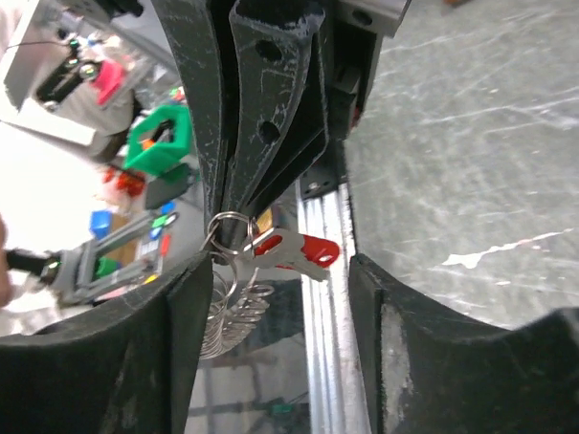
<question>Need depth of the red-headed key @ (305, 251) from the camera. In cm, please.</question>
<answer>Around 16.8 centimeters</answer>
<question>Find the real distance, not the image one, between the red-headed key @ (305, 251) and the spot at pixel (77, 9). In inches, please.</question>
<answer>Around 13.0 inches</answer>
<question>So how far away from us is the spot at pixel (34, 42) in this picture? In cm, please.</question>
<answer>Around 81.3 centimeters</answer>
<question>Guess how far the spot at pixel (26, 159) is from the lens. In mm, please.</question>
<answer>Around 2428 millimeters</answer>
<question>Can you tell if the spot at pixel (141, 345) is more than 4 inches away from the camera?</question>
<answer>No</answer>
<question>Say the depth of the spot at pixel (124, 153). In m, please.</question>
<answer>Around 2.041 meters</answer>
